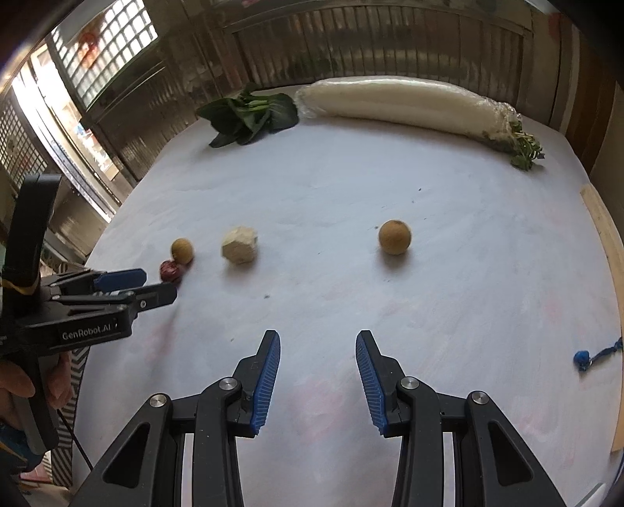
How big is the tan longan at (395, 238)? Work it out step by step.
Physical size ~ 2.5 cm
Opposite edges: (395, 219), (395, 255)
Size in the image = 255 - 219 = 36 px
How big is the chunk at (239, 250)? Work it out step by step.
Physical size ~ 3.1 cm
Opposite edges: (239, 226), (239, 265)
Size in the image = 265 - 226 = 39 px
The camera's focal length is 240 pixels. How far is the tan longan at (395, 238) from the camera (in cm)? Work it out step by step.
Depth = focal length * physical size / size in the image = 240 * 2.5 / 36 = 16.7 cm
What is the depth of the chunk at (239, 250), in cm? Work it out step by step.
Depth = focal length * physical size / size in the image = 240 * 3.1 / 39 = 19.1 cm
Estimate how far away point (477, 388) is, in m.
0.110
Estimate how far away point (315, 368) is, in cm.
14.1
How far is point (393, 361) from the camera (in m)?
0.090
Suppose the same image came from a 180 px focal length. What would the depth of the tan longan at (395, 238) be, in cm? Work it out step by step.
Depth = focal length * physical size / size in the image = 180 * 2.5 / 36 = 12.5 cm
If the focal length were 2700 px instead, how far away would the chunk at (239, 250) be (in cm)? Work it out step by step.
Depth = focal length * physical size / size in the image = 2700 * 3.1 / 39 = 214.6 cm
